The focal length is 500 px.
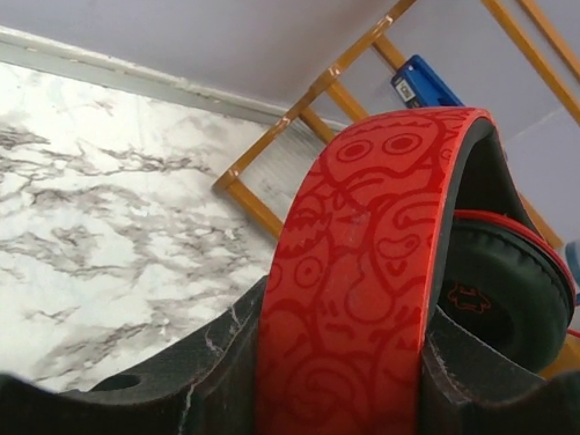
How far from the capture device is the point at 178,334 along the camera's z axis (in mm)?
431

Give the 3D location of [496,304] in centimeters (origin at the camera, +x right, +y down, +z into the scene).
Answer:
(8.4, 3.6, 19.3)

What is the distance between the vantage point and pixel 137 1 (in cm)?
47.0

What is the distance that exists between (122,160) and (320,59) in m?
0.245

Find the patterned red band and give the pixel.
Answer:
(361, 288)

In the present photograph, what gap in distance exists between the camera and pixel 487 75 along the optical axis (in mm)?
656

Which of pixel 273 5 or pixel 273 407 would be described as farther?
pixel 273 5

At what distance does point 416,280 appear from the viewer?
95mm

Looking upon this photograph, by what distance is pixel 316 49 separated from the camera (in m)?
0.558

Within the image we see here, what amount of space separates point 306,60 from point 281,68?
2.9 cm

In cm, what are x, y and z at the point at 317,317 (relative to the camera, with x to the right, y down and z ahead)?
(0.6, 2.0, 10.1)

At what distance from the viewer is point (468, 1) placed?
518 mm

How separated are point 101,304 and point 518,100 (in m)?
0.642

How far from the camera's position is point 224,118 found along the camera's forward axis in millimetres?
571

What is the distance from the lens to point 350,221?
107 mm

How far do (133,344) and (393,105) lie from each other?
0.324 m

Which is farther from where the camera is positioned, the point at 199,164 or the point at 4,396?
the point at 199,164

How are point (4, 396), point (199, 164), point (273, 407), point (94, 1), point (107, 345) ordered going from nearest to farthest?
point (4, 396), point (273, 407), point (107, 345), point (94, 1), point (199, 164)
